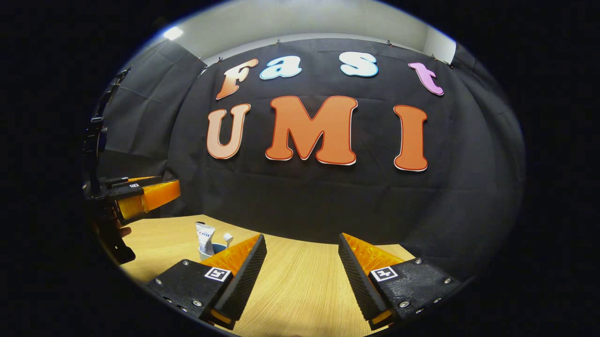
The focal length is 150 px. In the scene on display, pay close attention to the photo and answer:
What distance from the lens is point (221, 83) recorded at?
0.709m

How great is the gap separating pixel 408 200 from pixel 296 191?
0.406 m

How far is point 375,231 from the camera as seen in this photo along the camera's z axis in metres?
0.455

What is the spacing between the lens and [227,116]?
0.665m

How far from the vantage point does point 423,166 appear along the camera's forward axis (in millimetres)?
393

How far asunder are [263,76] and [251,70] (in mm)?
136

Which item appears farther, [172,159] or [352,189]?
[172,159]

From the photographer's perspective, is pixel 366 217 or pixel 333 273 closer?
pixel 333 273

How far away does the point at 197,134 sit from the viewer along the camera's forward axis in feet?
2.701

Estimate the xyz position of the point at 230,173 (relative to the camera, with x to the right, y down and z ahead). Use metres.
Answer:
(-0.327, 0.006, 0.649)

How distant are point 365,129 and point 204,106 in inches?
39.26

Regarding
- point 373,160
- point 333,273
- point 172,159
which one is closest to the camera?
point 333,273

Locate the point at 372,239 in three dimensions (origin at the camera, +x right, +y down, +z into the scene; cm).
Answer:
(26.4, 27.9, 46.0)

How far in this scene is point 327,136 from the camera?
49.7cm

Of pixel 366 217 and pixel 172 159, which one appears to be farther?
pixel 172 159

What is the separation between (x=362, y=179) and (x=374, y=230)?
0.714 ft

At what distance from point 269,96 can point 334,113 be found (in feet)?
1.000

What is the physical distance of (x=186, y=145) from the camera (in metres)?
0.788

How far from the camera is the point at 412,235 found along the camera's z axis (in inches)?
16.05

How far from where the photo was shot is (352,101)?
0.461m

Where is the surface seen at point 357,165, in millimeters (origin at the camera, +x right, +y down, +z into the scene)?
(184, -25, 469)

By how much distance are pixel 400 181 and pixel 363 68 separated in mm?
531

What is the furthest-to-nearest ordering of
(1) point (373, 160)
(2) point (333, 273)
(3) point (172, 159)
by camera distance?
(3) point (172, 159)
(1) point (373, 160)
(2) point (333, 273)
